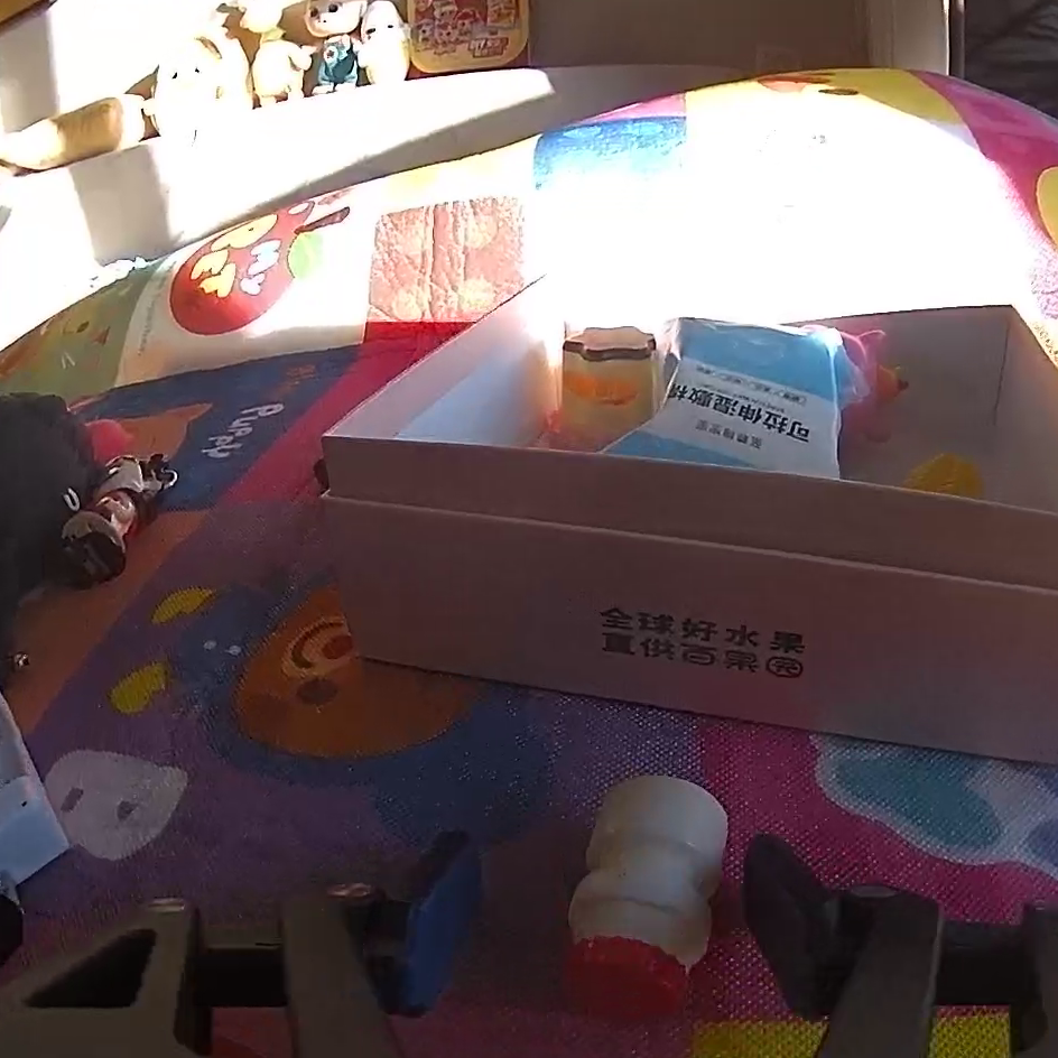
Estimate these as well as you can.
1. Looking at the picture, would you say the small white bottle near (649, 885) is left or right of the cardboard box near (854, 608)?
left
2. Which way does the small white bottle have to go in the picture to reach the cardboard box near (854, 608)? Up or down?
up
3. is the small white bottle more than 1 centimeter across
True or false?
true
